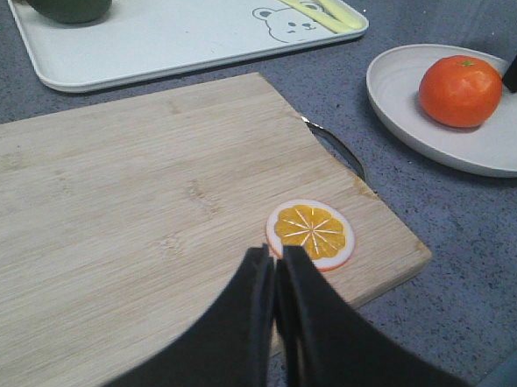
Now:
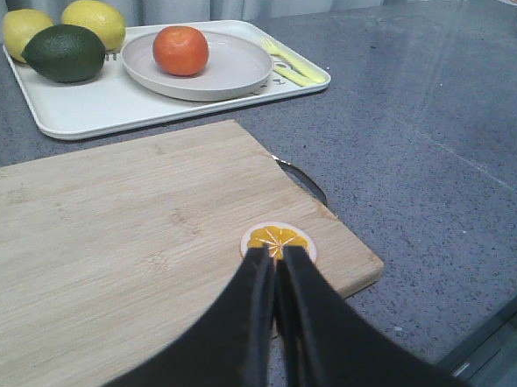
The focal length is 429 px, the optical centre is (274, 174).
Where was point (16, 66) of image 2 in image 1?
[14, 3]
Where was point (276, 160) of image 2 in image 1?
[306, 123]
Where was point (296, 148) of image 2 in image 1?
[328, 107]
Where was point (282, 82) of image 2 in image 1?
[313, 27]
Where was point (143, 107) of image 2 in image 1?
[156, 54]
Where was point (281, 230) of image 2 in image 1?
[313, 210]
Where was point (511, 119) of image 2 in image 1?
out of view
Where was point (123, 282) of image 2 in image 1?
[132, 269]
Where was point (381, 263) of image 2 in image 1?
[429, 253]
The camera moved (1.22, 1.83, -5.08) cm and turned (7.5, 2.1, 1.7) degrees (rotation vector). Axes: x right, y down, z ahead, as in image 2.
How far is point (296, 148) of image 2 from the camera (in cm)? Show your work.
Same point in image 1: (328, 107)
Lens distortion: small
Without the rotation = (328, 107) rotated by (-7.5, -2.1, -1.7) degrees = (310, 163)
Parallax in y = 163 - 148 = 15 px
Pixels from centre = 163 - 174 = -11 px
Depth = (focal length · move down - pixels from centre · move ahead) / parallax = (429 · 1.83 - (-11) · (-5.08)) / 15 = (785.07 - 55.88) / 15 = 729.19 / 15 = 48.6 cm
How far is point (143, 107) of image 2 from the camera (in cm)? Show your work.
Same point in image 1: (156, 54)
Lens distortion: small
Without the rotation = (156, 54) rotated by (-7.5, -2.1, -1.7) degrees = (140, 115)
Parallax in y = 115 - 107 = 8 px, too small to triangulate
Depth by eye ≈ 50.3 cm
